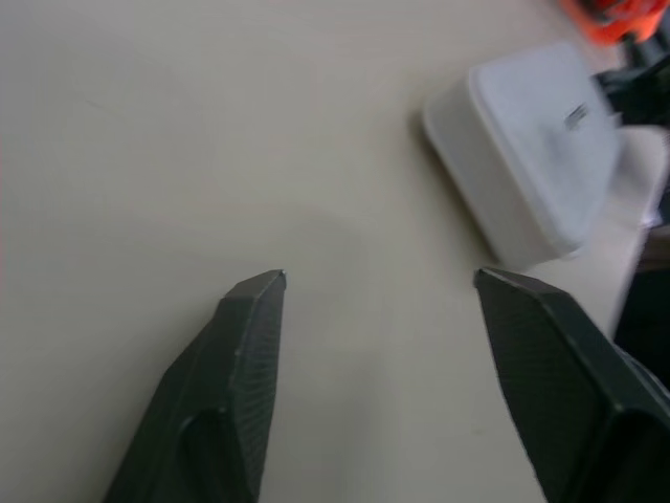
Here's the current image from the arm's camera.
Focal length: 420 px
What's the depth of point [526, 119] in this frame? In cm, please. Leave out the unit.

16.6

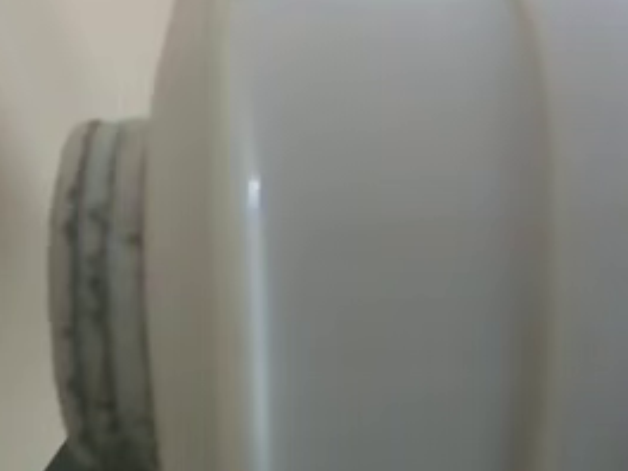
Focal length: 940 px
What's the depth of point [122, 323] in this frame? In cm, please. Leave out the unit.

6.0

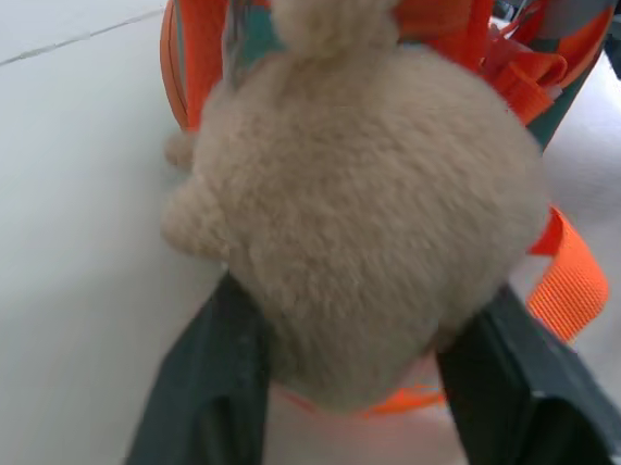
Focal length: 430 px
What's the depth of point [337, 217] in this frame? In cm, please. Leave out the unit.

6.6

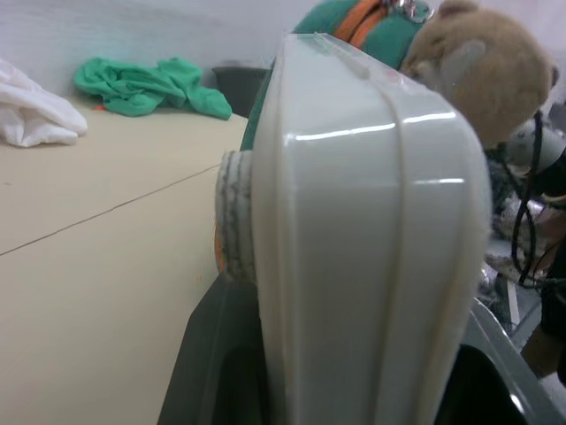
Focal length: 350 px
What's the depth of point [22, 140] in this frame? In cm, please. Leave out the unit.

47.2

